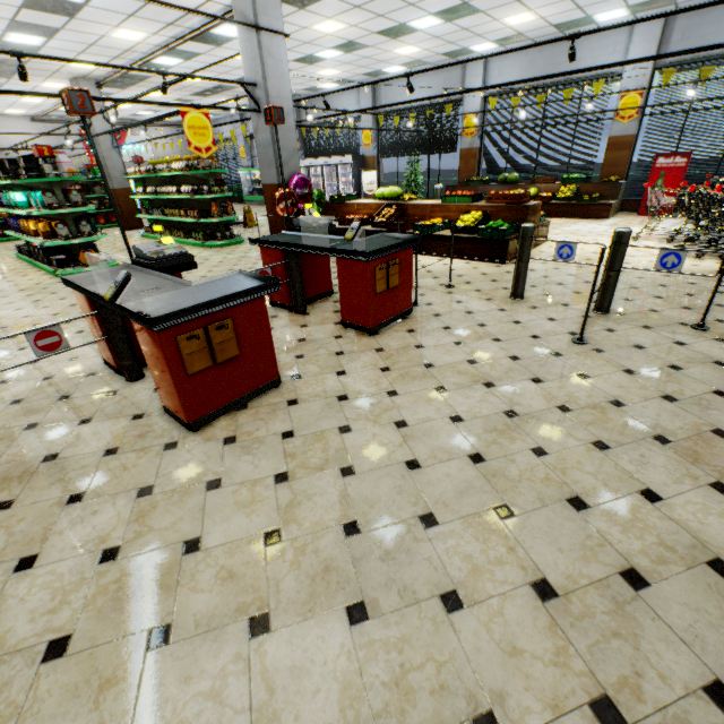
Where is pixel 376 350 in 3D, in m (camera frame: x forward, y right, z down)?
(4.01, 0.16, -0.13)

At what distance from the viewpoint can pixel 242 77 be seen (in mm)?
13703

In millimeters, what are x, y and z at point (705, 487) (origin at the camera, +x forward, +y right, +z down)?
(2168, 2056, 749)

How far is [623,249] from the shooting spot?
165 inches

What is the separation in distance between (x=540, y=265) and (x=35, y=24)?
482 inches

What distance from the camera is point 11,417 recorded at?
3.21m

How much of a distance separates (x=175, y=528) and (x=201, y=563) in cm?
33

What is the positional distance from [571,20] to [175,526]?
14.6 meters

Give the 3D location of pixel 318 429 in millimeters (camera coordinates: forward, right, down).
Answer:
(2844, -342, 529)

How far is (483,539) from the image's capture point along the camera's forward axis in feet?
6.39

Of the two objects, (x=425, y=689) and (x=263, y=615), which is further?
(x=263, y=615)

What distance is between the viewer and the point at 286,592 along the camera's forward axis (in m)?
1.76

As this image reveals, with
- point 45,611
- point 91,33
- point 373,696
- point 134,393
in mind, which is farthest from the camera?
point 91,33

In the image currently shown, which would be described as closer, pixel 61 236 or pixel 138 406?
pixel 138 406

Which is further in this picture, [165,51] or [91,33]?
[165,51]

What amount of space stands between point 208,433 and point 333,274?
475 centimetres

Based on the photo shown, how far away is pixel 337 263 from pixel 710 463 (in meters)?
3.62

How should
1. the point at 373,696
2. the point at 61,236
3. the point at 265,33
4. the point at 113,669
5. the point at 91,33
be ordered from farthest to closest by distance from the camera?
the point at 91,33, the point at 61,236, the point at 265,33, the point at 113,669, the point at 373,696

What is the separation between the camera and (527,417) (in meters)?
2.83

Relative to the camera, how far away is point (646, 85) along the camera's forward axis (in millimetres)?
10500

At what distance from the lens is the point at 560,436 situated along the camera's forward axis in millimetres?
2629

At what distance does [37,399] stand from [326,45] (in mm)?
12325

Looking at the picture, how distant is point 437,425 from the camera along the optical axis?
2.80 m
